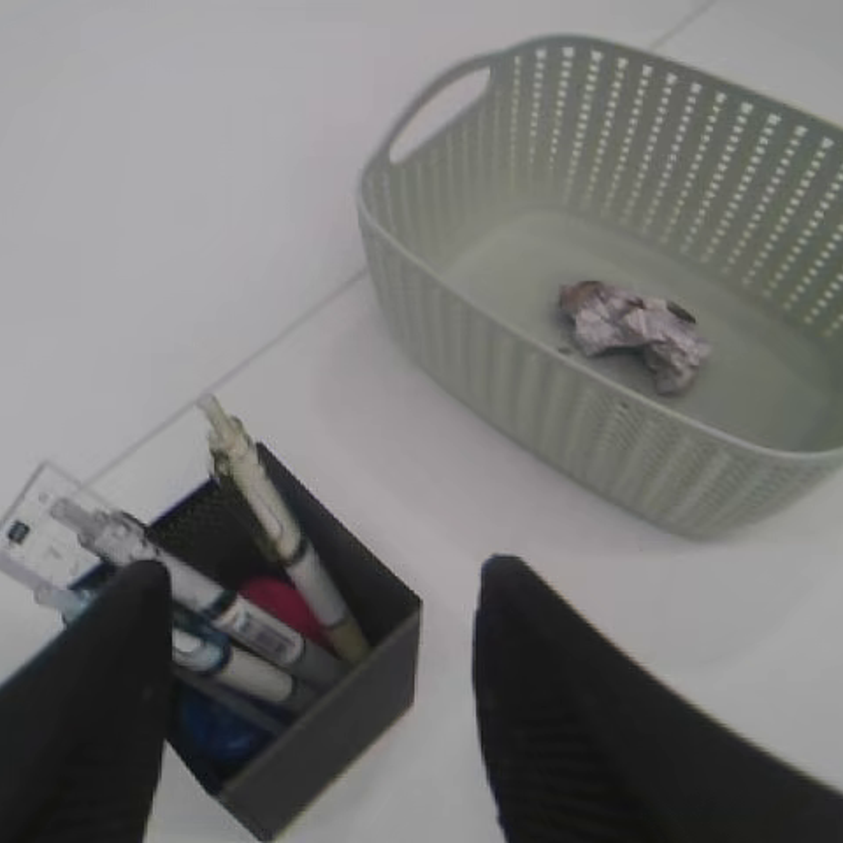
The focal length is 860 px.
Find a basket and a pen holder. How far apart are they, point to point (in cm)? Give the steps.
Basket: at (608, 162), depth ≈ 40.7 cm
Pen holder: at (202, 527), depth ≈ 26.7 cm
Gap across the image ≈ 22.9 cm
Depth gap = 40.7 − 26.7 = 14.0 cm
Distance = √(gap across the image² + depth gap²) = √(22.9² + 14.0²) = 26.8 cm
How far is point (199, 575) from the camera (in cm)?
24.8
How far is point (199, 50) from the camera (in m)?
0.558
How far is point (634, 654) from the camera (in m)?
0.324
